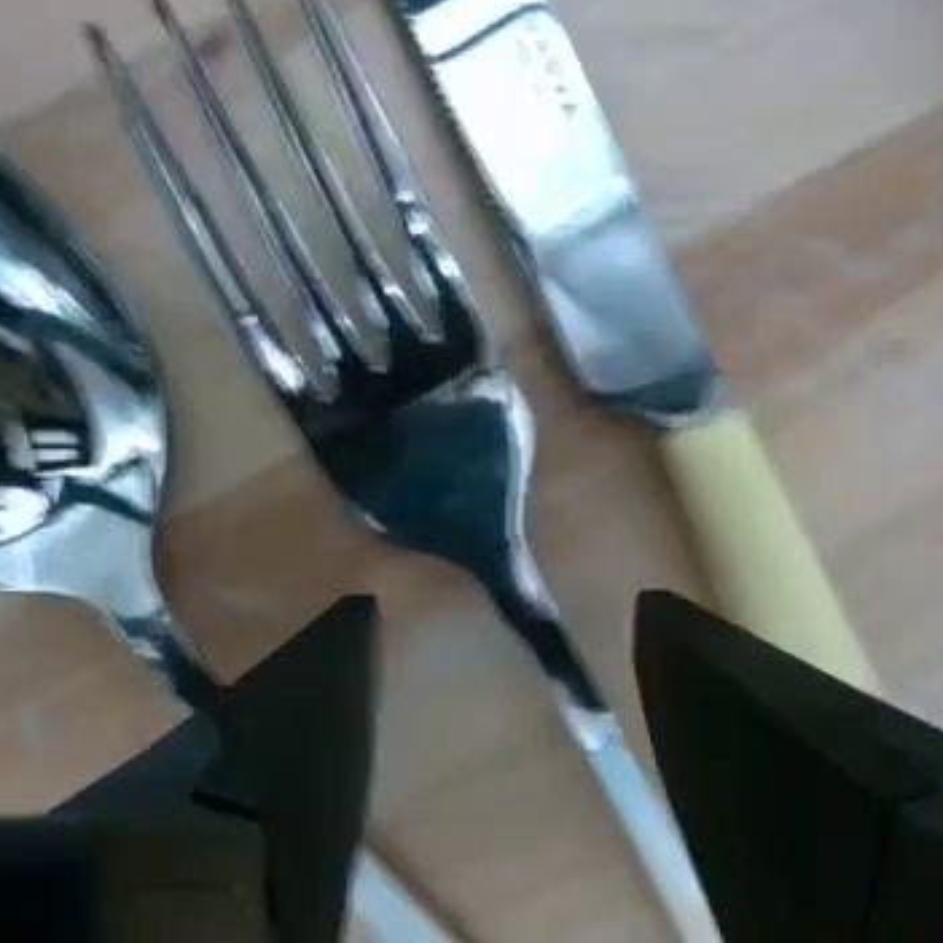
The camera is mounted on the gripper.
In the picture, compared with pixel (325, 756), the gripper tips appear higher.
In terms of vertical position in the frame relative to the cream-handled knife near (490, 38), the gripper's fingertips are further down.
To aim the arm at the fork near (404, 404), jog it 0.5 inches to the left and 1.1 inches up.
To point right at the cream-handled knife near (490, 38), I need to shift 0.1 inches to the left and 2.7 inches up.
